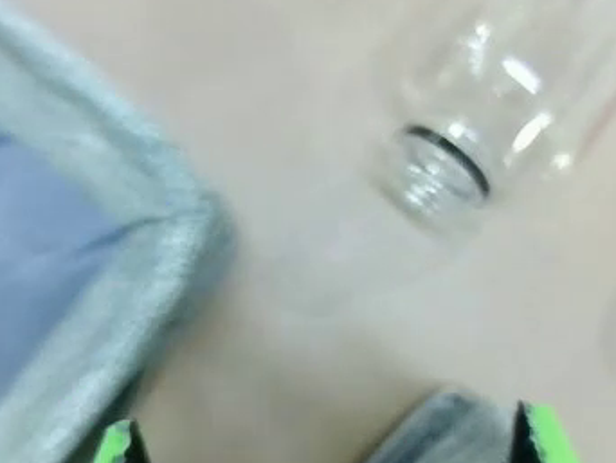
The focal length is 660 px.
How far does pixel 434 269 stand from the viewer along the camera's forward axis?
269mm

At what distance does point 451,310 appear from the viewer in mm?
267

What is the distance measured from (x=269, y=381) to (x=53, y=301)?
4.07 inches

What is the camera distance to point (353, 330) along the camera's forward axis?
268mm

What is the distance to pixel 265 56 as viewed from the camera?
279 mm

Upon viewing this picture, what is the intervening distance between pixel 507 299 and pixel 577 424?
64 mm

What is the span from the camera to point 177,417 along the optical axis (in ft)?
0.88

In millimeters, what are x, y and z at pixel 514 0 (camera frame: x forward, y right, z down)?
(276, 93, -106)

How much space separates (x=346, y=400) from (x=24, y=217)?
16.7 cm

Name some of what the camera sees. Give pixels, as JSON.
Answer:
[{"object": "clear bottle", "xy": [553, 27]}]

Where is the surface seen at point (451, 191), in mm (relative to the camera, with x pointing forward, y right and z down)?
(270, 60, -17)

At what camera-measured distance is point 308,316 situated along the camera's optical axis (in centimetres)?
26.9

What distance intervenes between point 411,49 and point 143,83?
118mm

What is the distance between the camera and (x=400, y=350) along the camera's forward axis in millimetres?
267

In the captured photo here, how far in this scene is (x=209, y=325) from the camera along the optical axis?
0.27 m
